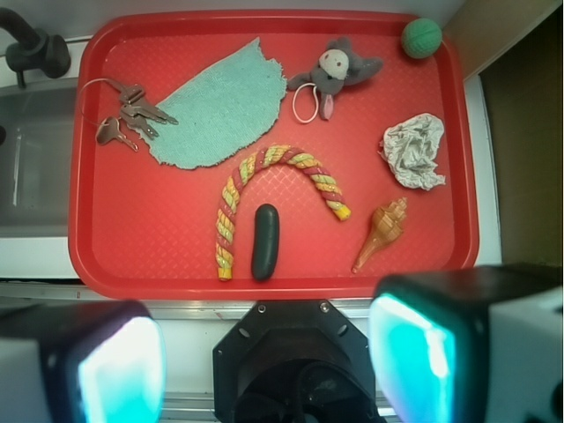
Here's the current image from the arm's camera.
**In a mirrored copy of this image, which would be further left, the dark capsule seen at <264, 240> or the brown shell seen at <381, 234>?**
The brown shell

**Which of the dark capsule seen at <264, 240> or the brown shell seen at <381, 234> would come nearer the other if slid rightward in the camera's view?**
The dark capsule

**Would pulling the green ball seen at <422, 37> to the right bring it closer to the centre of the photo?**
No

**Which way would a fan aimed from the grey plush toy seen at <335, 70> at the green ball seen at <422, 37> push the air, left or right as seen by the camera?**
Right

